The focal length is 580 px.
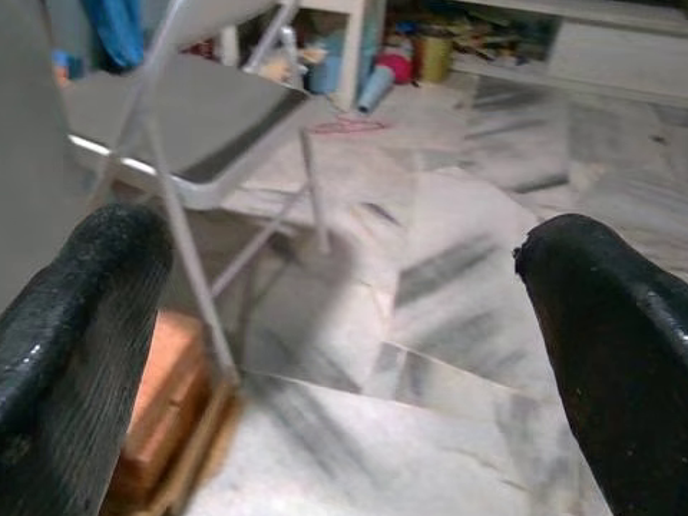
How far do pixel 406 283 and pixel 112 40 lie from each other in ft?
2.43

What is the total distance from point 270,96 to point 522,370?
671 millimetres

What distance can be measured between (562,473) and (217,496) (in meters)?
0.53

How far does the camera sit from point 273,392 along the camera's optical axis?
101.5cm

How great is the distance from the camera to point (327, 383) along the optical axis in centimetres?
104.0

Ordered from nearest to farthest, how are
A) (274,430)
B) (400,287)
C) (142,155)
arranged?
1. (142,155)
2. (274,430)
3. (400,287)

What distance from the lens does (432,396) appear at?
104.1cm

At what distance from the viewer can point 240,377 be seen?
1030 mm

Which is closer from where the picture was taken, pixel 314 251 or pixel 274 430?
pixel 274 430

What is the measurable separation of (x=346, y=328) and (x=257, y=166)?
39.0cm

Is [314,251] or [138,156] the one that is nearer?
[138,156]

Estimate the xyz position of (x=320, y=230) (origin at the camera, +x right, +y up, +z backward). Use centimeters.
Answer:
(-5.3, 6.1, -126.1)

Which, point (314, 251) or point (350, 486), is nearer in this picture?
point (350, 486)

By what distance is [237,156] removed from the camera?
2.798 ft

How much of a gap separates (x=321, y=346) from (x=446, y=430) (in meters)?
0.26

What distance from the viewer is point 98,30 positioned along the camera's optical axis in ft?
3.17

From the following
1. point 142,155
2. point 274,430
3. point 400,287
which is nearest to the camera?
point 142,155

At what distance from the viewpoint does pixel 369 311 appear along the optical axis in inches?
46.55

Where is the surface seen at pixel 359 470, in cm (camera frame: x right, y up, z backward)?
(2.1, -32.4, -92.3)

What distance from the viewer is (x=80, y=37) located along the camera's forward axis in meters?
0.95

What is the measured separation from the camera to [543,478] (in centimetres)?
94.9

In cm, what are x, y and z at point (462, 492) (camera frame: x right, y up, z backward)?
(17.4, -34.8, -91.4)

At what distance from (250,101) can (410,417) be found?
0.59 m
